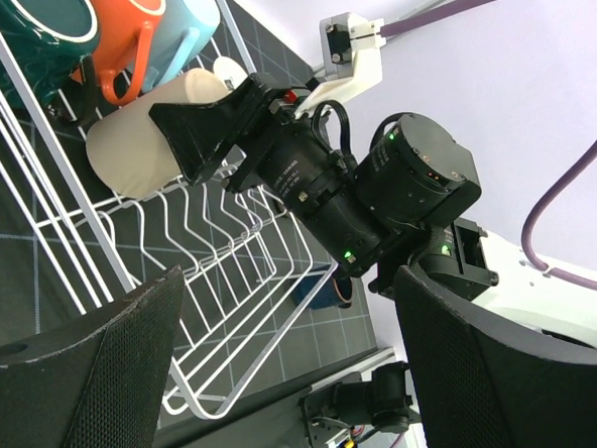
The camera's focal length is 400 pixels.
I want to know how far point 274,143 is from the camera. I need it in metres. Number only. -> 0.286
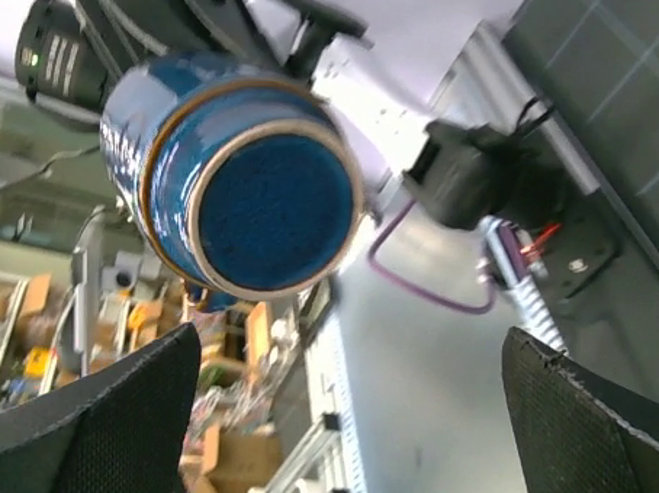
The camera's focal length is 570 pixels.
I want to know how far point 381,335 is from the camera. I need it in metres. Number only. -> 0.785
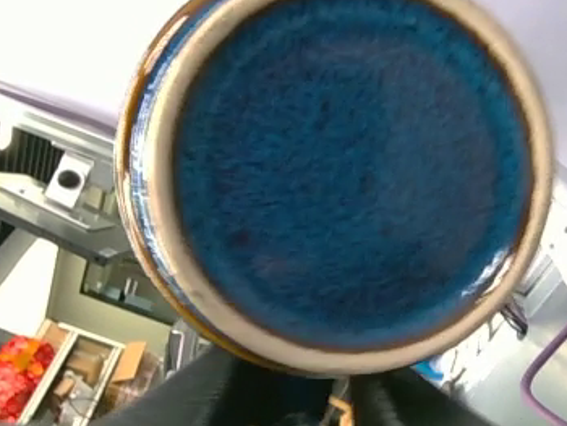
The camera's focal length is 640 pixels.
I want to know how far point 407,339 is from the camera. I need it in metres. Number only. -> 0.096
